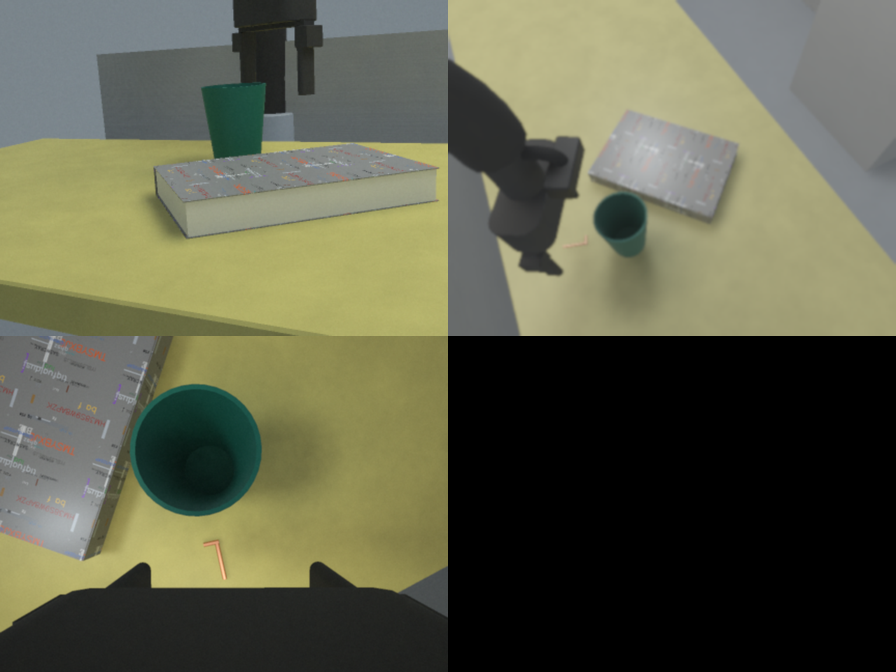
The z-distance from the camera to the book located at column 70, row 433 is 21.8 centimeters.
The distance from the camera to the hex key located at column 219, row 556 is 24.2 centimeters.
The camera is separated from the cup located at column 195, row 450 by 24.1 centimeters.
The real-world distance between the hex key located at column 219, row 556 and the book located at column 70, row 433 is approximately 17.3 centimeters.
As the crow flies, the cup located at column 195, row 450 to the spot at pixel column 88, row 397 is 10.3 centimeters.
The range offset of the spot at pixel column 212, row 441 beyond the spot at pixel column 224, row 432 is 3.1 centimeters.
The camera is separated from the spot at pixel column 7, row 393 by 21.8 centimeters.
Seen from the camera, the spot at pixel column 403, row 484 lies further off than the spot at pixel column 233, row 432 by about 5.9 centimeters.
